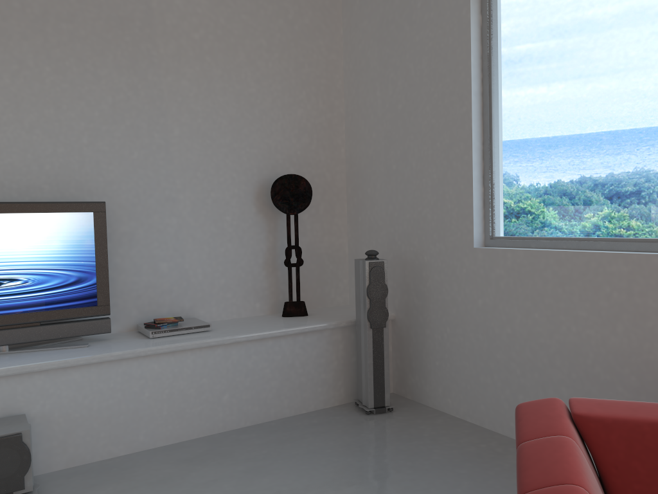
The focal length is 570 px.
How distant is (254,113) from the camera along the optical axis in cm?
456

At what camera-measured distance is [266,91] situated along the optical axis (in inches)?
182

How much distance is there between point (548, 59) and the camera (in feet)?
11.2

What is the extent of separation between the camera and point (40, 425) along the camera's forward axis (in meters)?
3.25

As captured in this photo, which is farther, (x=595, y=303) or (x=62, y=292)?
(x=62, y=292)

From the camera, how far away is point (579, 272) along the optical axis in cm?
316

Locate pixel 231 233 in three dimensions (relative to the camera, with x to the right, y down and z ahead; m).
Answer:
(-0.77, -0.11, 4.48)

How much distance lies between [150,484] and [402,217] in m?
2.53

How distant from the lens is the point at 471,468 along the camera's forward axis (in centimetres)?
319

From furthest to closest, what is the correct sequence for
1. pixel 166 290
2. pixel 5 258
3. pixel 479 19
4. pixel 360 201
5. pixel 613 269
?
pixel 360 201
pixel 166 290
pixel 479 19
pixel 5 258
pixel 613 269

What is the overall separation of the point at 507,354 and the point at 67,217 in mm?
2929

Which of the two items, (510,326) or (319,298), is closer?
(510,326)

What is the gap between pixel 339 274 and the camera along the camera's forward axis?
5036mm

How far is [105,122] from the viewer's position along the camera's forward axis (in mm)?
3964

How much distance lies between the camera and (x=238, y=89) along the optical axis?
448 centimetres

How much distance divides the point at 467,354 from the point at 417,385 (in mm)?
617

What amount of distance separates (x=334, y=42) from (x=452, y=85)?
4.83ft

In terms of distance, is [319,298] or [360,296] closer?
[360,296]

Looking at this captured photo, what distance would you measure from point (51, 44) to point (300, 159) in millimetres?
1993

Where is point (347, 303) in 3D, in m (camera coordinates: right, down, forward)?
(0.17, 0.51, 5.09)

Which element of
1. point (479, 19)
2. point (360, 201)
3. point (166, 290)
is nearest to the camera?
point (479, 19)

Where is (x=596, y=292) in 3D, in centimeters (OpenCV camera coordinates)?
(144, 25, 307)

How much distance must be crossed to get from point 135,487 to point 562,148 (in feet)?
10.1
